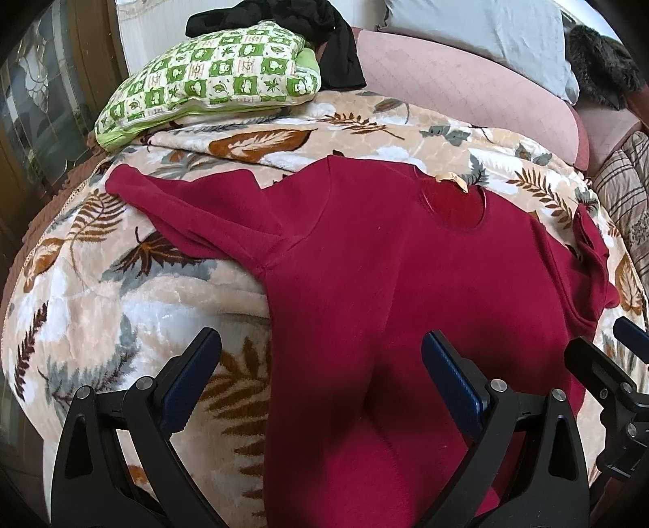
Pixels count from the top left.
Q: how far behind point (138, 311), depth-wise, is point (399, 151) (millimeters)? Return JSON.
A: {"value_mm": 169}
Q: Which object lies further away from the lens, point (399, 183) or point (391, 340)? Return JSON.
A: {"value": "point (399, 183)"}
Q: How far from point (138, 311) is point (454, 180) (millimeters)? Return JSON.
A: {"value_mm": 378}
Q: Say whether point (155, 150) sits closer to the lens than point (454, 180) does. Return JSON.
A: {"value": false}
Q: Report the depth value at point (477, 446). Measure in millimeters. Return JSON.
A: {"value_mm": 42}
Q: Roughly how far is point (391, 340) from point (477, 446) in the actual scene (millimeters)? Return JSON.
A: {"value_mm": 121}
